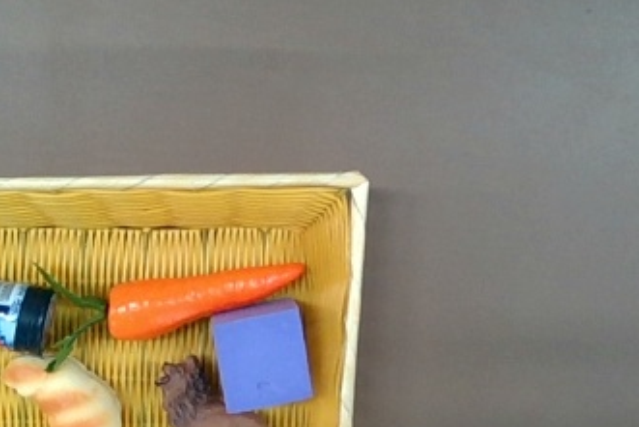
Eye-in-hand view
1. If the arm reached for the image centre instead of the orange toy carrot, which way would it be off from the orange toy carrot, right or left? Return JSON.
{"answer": "right"}
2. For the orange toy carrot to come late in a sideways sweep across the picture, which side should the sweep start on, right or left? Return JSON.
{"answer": "right"}
